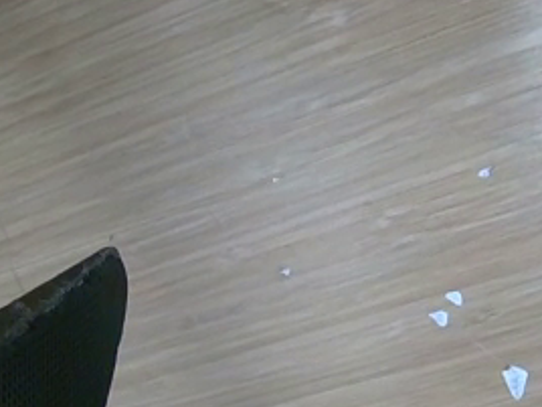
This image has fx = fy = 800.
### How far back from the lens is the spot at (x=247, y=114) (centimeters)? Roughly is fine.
27 centimeters

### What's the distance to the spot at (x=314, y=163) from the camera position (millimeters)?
274 millimeters

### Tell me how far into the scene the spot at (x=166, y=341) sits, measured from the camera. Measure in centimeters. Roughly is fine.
32 centimeters

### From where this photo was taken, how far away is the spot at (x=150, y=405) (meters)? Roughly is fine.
0.34 meters

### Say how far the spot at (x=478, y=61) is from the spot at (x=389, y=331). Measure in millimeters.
110 millimeters

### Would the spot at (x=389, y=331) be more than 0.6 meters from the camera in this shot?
nope

